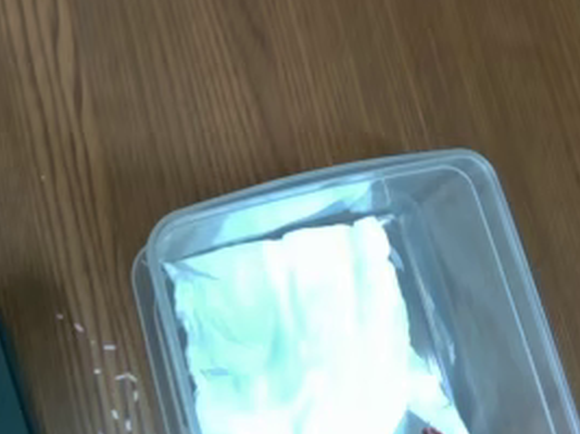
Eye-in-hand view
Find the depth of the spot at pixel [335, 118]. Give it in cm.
47.3 centimeters
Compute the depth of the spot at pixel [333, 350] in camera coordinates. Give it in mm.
399 millimeters
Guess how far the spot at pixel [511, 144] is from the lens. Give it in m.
0.505 meters
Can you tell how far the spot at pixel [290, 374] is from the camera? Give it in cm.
38.9 centimeters
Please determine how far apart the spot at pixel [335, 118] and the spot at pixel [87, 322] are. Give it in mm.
206 millimeters
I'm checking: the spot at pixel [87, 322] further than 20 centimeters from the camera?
Yes
